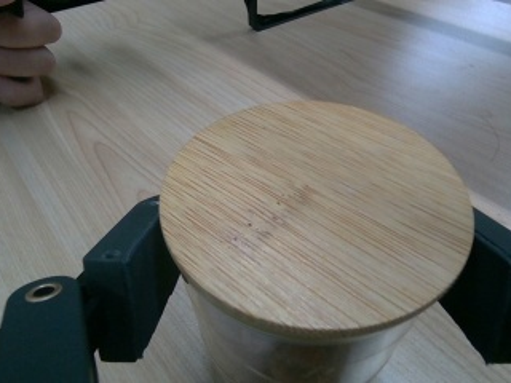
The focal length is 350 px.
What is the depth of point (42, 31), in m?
0.25
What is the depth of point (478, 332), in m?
0.08
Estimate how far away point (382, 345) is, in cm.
6.9
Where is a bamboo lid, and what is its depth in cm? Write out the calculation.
Pixel: (315, 211)
Edge pixels: (162, 221), (471, 221)
Size in the image = 471 − 162 = 309 px
Physical size ≈ 6.6 cm
Depth = focal length × physical size ÷ size in the image = 350 × 6.6 ÷ 309 = 7.5 cm
